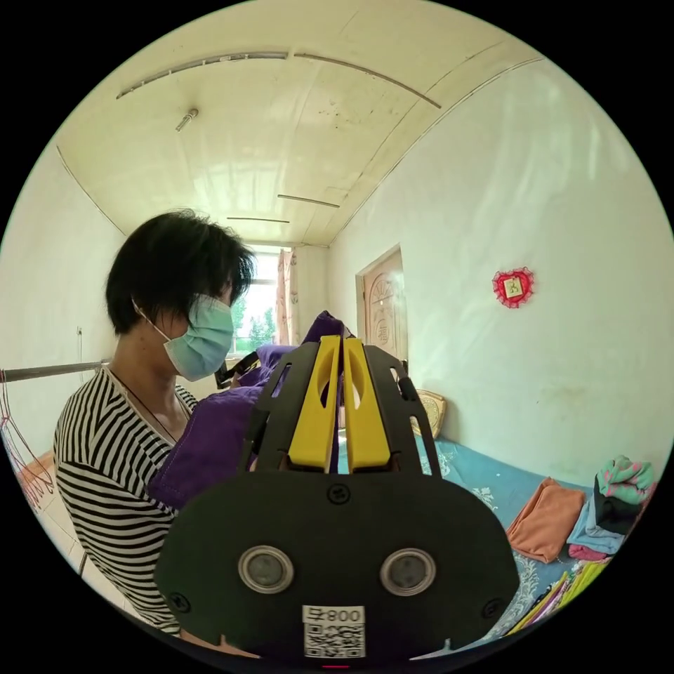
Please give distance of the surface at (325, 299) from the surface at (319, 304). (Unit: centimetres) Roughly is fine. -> around 19 centimetres
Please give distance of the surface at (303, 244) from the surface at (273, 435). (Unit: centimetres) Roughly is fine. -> around 451 centimetres
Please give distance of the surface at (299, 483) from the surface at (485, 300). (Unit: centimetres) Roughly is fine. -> around 156 centimetres
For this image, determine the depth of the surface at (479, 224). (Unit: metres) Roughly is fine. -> around 1.07 metres
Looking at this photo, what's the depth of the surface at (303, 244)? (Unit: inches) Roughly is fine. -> around 155 inches
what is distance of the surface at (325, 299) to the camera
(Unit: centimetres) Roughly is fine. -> around 416 centimetres
